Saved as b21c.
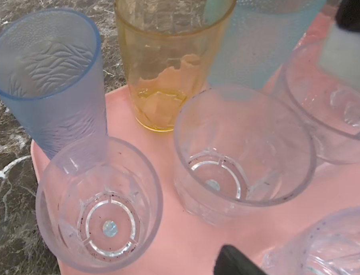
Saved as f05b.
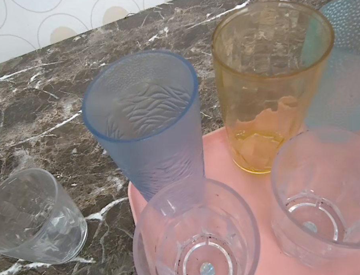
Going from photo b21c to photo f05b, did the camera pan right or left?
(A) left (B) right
A
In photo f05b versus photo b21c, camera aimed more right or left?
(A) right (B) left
B
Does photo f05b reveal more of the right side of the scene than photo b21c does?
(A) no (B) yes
A
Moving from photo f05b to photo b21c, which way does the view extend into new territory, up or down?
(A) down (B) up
A
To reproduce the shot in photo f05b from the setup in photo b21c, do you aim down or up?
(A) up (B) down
A
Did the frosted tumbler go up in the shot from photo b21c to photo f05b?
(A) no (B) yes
A
